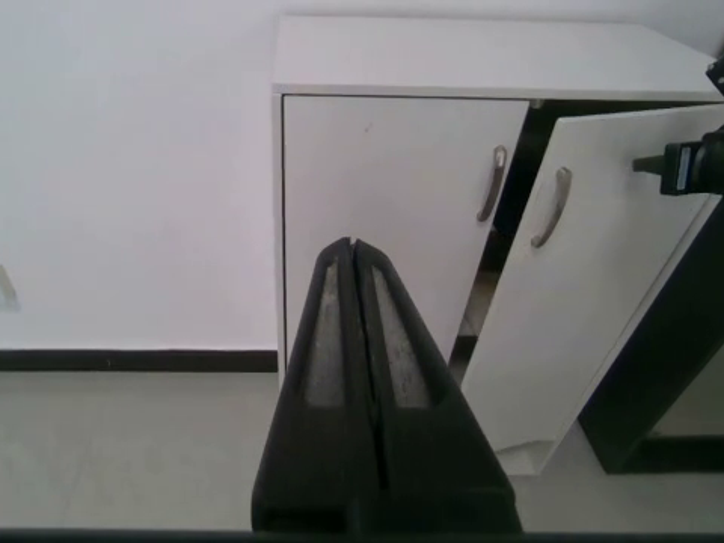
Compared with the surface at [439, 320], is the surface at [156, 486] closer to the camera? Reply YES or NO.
NO.
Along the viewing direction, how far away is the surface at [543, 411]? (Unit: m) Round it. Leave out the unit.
0.77
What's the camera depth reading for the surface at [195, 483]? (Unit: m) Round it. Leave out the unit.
0.83
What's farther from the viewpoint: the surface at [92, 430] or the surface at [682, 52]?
surface at [92, 430]
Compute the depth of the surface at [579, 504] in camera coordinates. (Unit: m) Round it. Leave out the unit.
0.90
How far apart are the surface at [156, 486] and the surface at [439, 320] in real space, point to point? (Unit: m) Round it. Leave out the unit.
0.58
